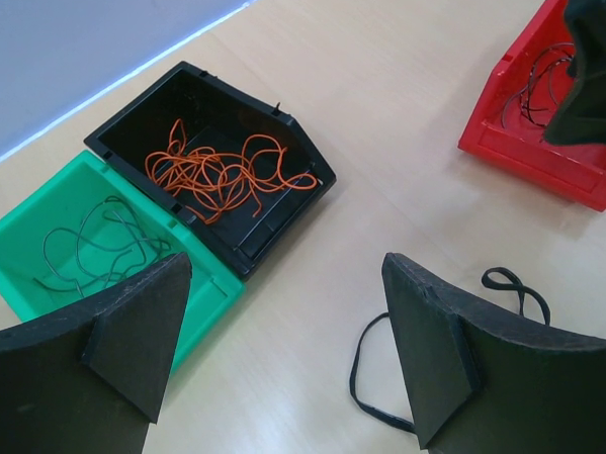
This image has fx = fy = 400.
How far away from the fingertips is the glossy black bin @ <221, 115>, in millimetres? Approx. 273 millimetres
